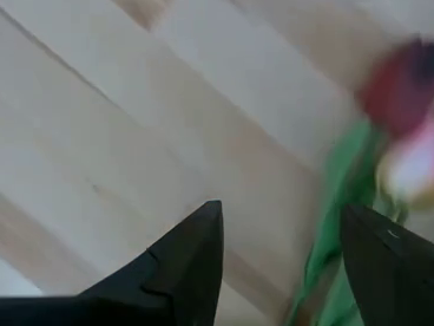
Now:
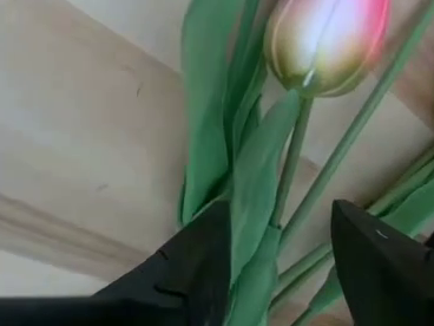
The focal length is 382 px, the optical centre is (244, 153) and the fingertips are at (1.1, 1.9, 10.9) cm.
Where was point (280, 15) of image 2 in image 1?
[382, 157]
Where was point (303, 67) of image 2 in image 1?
[391, 191]
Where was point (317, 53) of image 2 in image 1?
[404, 183]
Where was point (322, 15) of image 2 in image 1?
[409, 163]
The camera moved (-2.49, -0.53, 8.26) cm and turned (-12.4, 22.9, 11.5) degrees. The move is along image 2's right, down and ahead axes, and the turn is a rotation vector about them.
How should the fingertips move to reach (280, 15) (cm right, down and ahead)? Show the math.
Match in image 1: (382, 157)
Lens distortion: small
Without the rotation = (382, 157) rotated by (12.4, -22.9, -11.5) degrees = (215, 63)
Disparity in x = 215 - 280 = -65 px
Pixels from centre = 215 - 244 = -29 px
Depth = (focal length * move right - pixels from centre * move ahead) / disparity = (382 * (-2.49) - (-29) * 8.26) / (-65) = (-951.18 - (-239.54)) / (-65) = -711.64 / (-65) = 10.9 cm
Right of the camera = (x - centre x) * depth / focal length = (280 - 244) * 10.9 / 382 = 1.0 cm
Down from the camera = (y - centre y) * depth / focal length = (15 - 153) * 10.9 / 382 = -3.9 cm
Offset = (right, down, depth) - fingertips = (1.0, -3.9, 10.9) - (1.1, 1.9, 10.9) = (-0.1, -5.8, 0.0) cm
Would the fingertips close on that exact spot? no
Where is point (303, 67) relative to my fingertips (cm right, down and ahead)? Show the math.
Match in image 1: (391, 191)
Lens distortion: small
Without the rotation = (391, 191) rotated by (12.4, -22.9, -11.5) degrees = (229, 94)
Disparity in x = 229 - 303 = -74 px
Pixels from centre = 229 - 244 = -15 px
Depth = (focal length * move right - pixels from centre * move ahead) / disparity = (382 * (-2.49) - (-15) * 8.26) / (-74) = (-951.18 - (-123.9)) / (-74) = -827.28 / (-74) = 11.2 cm
Right of the camera = (x - centre x) * depth / focal length = (303 - 244) * 11.2 / 382 = 1.7 cm
Down from the camera = (y - centre y) * depth / focal length = (67 - 153) * 11.2 / 382 = -2.5 cm
Offset = (right, down, depth) - fingertips = (1.7, -2.5, 11.2) - (1.1, 1.9, 10.9) = (0.6, -4.4, 0.3) cm
Would the fingertips close on that exact spot? no
